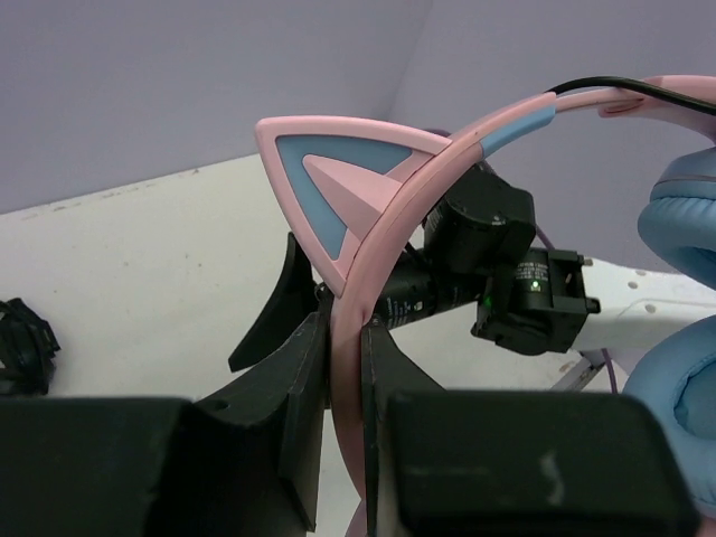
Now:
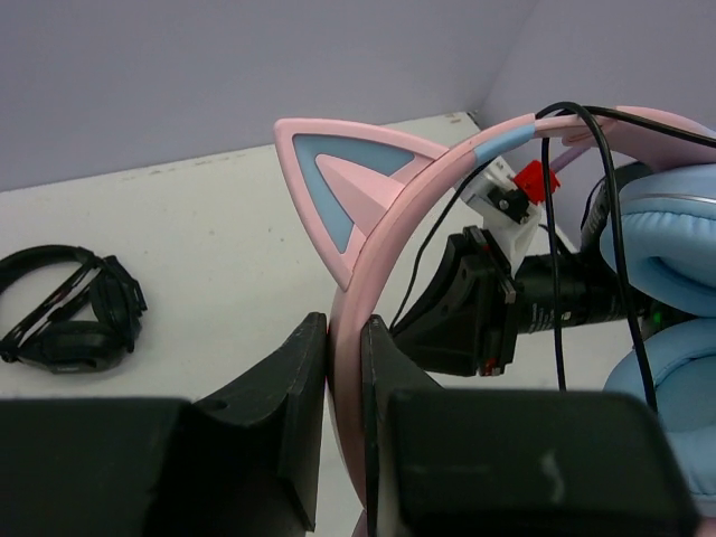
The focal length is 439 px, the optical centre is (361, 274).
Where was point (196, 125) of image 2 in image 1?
[100, 158]
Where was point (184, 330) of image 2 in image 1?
[103, 366]
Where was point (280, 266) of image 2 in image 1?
[200, 292]
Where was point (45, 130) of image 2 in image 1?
out of view
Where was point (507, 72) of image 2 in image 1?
[405, 90]
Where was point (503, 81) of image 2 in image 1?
[403, 99]
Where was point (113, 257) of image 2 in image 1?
[18, 300]
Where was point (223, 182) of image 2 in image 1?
[134, 213]
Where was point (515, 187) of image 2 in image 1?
moved
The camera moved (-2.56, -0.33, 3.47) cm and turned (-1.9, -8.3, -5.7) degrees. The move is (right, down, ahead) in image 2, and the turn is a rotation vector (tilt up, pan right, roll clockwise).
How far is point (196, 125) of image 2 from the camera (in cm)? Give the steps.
Match in image 1: (100, 158)
Lens distortion: small
With the camera's turn undone = (100, 158) rotated by (1.9, 8.3, 5.7) degrees = (190, 130)
Shift in x = 190 - 196 = -6 px, too small to triangulate
Depth by eye ~ 70.3 cm
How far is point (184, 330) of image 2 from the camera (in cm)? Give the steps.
Match in image 1: (103, 366)
Lens distortion: small
With the camera's turn undone = (103, 366) rotated by (1.9, 8.3, 5.7) degrees = (177, 324)
Shift in x = 177 - 184 = -7 px, too small to triangulate
Depth by eye ~ 58.8 cm
